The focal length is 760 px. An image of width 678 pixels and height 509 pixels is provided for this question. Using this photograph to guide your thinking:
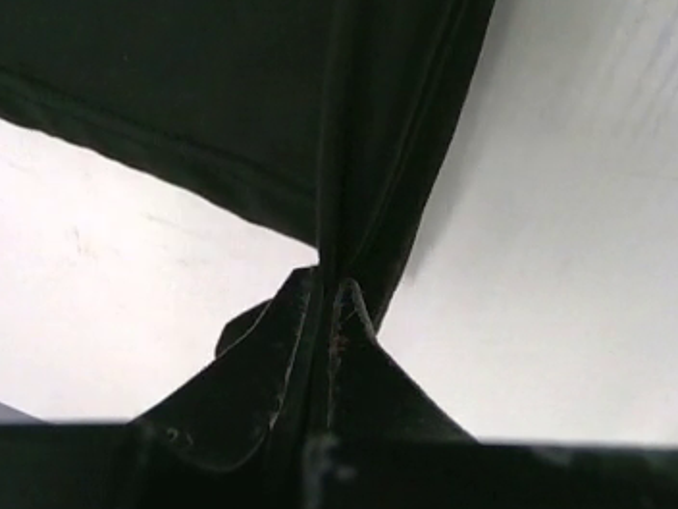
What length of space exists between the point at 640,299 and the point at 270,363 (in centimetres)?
13.3

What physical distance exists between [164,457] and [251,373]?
55 mm

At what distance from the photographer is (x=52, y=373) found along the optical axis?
0.33m

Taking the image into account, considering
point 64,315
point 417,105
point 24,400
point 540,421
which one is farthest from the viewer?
point 24,400

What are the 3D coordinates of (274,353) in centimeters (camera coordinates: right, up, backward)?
(-0.8, -1.3, -10.1)

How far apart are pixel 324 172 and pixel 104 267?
0.370 ft

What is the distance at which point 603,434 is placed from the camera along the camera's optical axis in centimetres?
23.7

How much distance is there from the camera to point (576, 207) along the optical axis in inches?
7.27

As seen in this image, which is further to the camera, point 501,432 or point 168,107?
point 501,432

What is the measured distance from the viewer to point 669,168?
169 mm

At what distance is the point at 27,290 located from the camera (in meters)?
0.29

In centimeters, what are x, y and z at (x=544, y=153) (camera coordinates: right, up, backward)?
(4.9, 2.4, -17.7)

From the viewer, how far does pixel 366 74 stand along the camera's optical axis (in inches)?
6.83

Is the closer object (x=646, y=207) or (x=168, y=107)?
(x=646, y=207)

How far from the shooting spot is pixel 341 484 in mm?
32

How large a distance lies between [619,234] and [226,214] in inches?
4.43

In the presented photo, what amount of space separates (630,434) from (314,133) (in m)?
0.14

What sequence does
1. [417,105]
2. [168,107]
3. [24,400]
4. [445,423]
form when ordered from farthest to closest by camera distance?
[24,400], [168,107], [417,105], [445,423]

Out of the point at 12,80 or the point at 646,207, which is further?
the point at 12,80

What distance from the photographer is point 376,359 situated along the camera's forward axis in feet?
0.33

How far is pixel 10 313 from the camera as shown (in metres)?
0.31

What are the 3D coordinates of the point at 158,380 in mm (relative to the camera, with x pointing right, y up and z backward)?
(-72, -50, -307)
